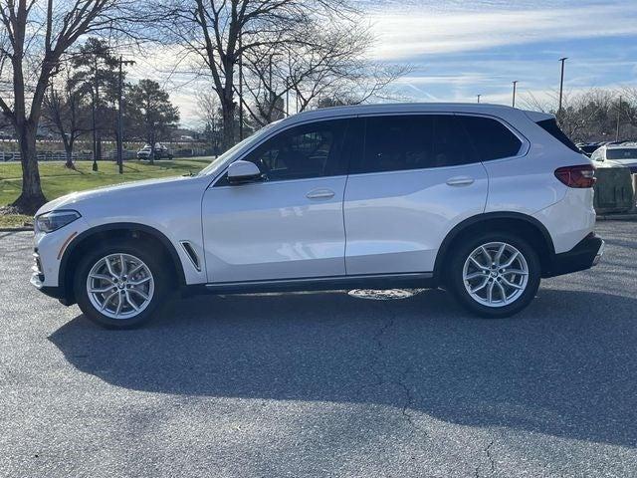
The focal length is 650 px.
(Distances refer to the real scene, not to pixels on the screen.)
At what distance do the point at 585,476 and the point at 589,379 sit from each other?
1414mm

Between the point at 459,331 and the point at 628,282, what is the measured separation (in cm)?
300

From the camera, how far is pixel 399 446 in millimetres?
3631

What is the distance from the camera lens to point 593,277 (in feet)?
26.0

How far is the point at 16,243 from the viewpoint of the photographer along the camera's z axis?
11938mm

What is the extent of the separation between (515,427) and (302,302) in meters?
3.40

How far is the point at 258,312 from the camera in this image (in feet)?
21.5

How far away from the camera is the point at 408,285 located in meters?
6.00

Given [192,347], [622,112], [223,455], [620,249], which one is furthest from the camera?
[622,112]

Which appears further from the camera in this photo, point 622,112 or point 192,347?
point 622,112

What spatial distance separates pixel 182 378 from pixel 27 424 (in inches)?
43.6

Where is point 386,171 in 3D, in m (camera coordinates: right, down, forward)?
(0.62, -0.61, 5.95)

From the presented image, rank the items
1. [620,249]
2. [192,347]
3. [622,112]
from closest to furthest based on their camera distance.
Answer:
[192,347] < [620,249] < [622,112]

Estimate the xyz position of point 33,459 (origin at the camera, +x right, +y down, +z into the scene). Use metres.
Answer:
(-1.54, 1.19, 3.52)

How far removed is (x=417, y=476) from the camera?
130 inches

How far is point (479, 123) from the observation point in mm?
6141

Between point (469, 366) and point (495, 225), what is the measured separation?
1681 mm

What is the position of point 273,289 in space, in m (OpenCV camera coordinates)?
(-0.41, 0.45, 5.91)

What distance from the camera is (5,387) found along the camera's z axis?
4.56m

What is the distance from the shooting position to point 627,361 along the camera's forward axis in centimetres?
493

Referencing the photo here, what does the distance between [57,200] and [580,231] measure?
4849 millimetres

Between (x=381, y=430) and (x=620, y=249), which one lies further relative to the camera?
(x=620, y=249)

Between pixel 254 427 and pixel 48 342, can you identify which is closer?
pixel 254 427
